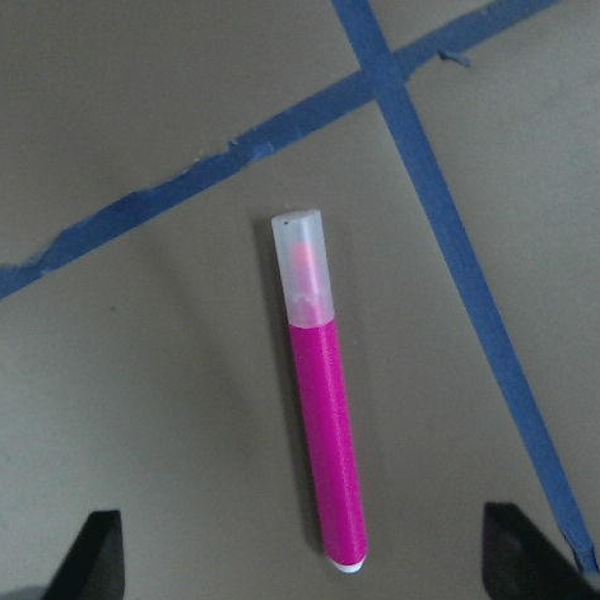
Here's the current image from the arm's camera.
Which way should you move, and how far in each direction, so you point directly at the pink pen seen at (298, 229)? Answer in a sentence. The offset is 0.2 cm to the right and 7.8 cm up.
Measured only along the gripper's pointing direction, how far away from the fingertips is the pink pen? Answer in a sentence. It's 3.2 cm.
